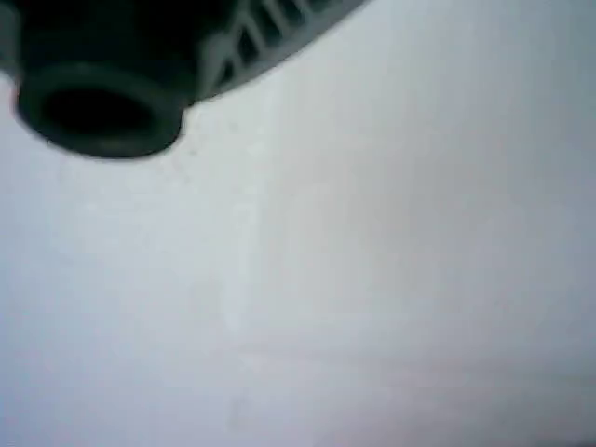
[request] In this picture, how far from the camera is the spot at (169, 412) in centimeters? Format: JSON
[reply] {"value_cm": 28.2}
